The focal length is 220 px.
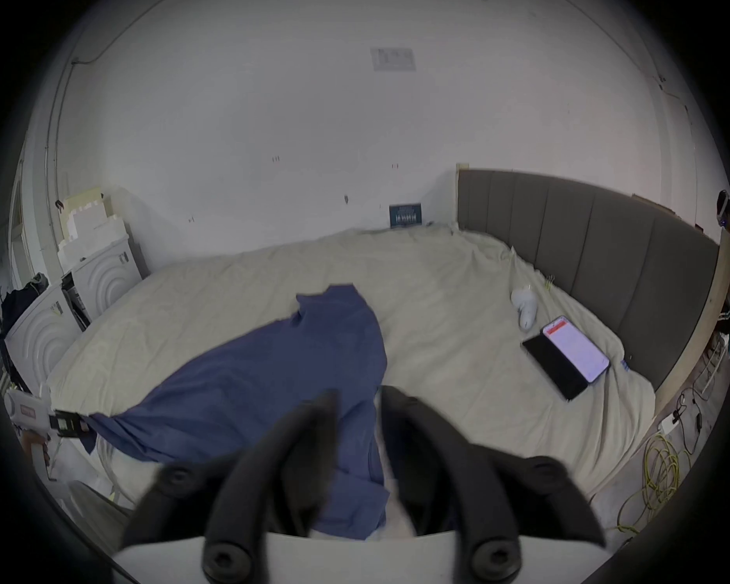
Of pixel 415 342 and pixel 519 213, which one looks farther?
pixel 519 213

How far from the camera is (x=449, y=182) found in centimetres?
108.6

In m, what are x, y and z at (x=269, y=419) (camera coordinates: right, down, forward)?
(-0.147, 0.197, 0.287)

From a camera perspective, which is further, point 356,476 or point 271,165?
point 271,165

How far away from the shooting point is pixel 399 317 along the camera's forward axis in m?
0.469

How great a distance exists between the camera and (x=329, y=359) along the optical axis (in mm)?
379

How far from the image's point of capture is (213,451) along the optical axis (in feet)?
0.720

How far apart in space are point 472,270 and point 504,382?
37.2cm

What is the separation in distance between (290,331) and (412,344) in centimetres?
25.4

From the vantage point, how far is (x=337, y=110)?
0.874m

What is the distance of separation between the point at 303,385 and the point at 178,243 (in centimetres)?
148.5

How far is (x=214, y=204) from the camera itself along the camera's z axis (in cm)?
104.8

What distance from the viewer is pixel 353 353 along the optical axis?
1.263 feet

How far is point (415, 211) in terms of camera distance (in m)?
1.164

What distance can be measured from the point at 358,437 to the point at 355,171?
3.739 ft

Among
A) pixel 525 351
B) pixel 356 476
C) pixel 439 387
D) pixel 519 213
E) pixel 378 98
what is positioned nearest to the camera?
pixel 356 476

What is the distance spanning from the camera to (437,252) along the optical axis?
73.2 centimetres

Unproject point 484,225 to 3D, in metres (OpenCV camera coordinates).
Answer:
(0.490, -0.271, 0.801)

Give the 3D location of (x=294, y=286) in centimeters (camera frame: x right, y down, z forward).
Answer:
(-21.3, -1.7, 64.5)

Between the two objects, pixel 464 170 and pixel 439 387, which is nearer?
pixel 439 387

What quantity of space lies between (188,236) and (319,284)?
3.867 feet

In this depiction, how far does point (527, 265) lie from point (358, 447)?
0.626 metres

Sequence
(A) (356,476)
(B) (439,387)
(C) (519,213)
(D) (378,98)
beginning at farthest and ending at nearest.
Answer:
(D) (378,98) → (C) (519,213) → (B) (439,387) → (A) (356,476)
